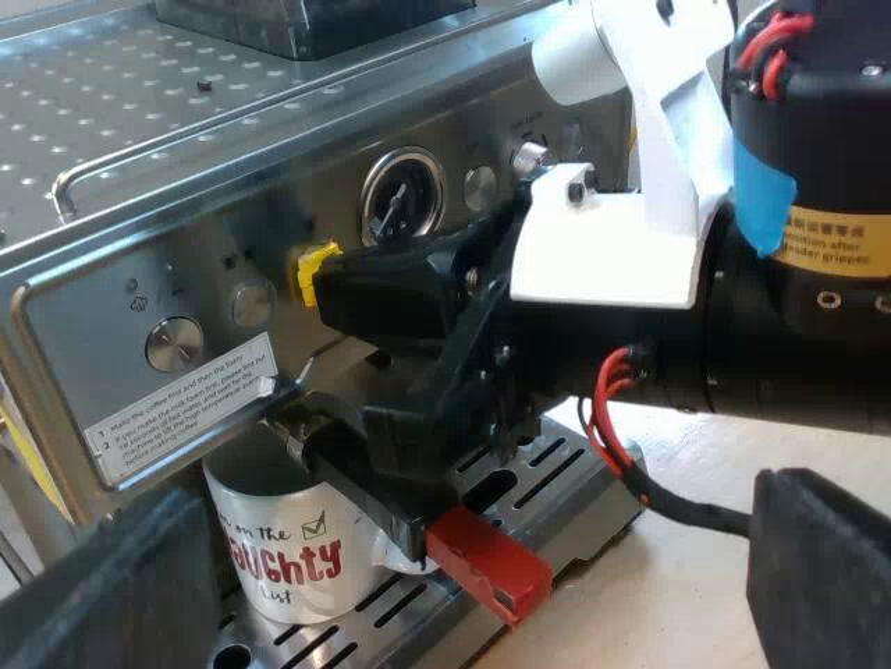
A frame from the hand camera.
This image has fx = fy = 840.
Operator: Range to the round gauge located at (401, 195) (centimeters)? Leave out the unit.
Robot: 33.0
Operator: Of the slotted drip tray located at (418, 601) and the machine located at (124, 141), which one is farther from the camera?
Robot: slotted drip tray
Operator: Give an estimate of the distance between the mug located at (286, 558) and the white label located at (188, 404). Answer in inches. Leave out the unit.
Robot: 5.9
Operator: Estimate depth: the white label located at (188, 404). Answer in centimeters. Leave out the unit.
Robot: 28.9
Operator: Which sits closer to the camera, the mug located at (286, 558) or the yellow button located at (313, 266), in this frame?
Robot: yellow button
